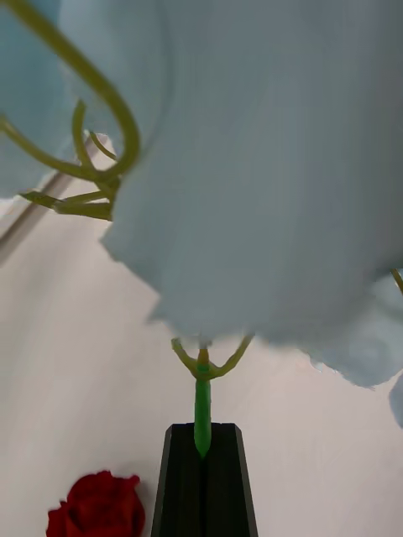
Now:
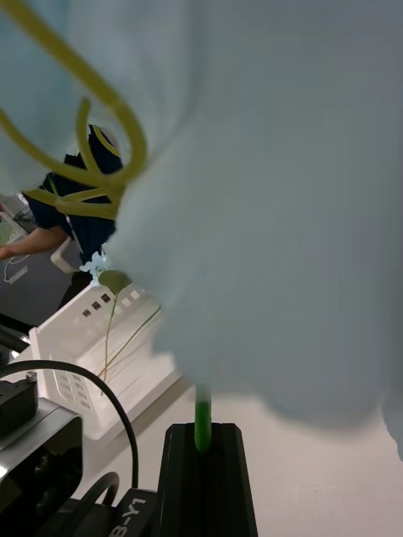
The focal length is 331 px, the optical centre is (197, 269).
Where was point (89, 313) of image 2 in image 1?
out of view
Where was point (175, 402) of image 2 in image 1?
[33, 231]
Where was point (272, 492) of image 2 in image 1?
[116, 276]
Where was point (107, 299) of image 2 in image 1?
out of view
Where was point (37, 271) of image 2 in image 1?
out of view
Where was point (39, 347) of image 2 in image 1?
out of view
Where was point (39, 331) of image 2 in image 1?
out of view
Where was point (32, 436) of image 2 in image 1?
out of view
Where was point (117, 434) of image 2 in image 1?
out of view
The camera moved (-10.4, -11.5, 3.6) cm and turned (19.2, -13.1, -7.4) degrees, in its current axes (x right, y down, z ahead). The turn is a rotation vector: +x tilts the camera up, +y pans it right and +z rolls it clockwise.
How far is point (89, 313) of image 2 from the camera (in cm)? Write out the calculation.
Same point in image 1: out of view, so can't triangulate
Depth ≈ 70.1 cm
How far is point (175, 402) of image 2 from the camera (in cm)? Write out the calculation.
Same point in image 1: (33, 231)
Lens distortion: small
Without the rotation = (33, 231) rotated by (-19.2, 13.1, 7.4) degrees = (117, 327)
Parallax in y = 327 − 402 = -75 px
Pixels from centre = 327 − 269 = 58 px
Depth = (focal length × move down − pixels from centre × move ahead) / parallax = (331 × (-11.5) − 58 × 3.6) / (-75) = (-3806.5 − 208.8) / (-75) = -4015.3 / (-75) = 53.5 cm
